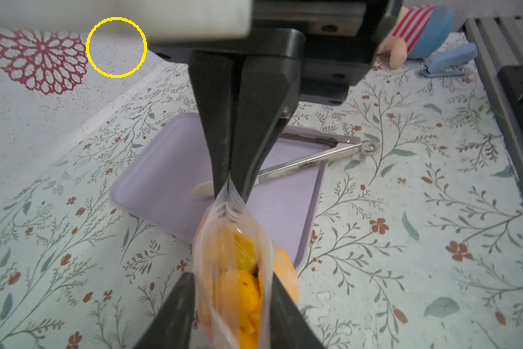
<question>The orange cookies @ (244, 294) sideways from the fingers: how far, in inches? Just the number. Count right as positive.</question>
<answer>0.2</answer>
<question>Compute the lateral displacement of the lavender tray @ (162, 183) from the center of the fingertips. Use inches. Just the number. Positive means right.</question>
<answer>-4.4</answer>
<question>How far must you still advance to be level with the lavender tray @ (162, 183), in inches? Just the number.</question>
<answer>8.3</answer>
